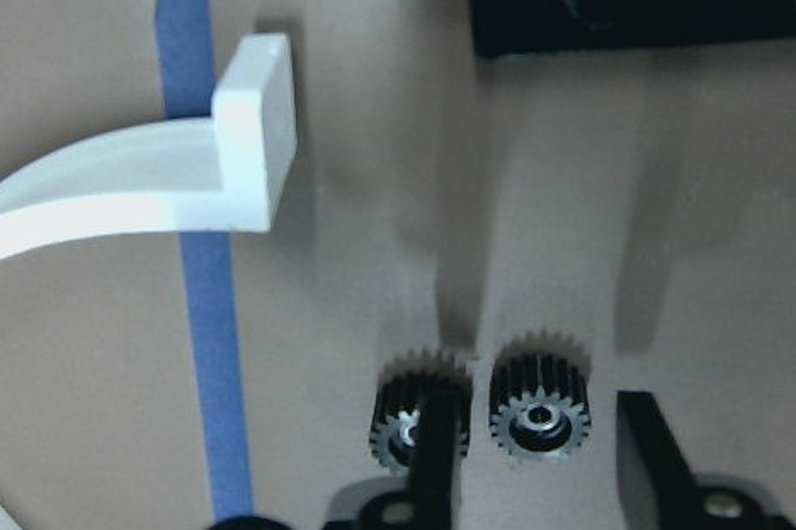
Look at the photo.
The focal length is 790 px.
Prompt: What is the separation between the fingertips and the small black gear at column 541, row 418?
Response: 0.009 m

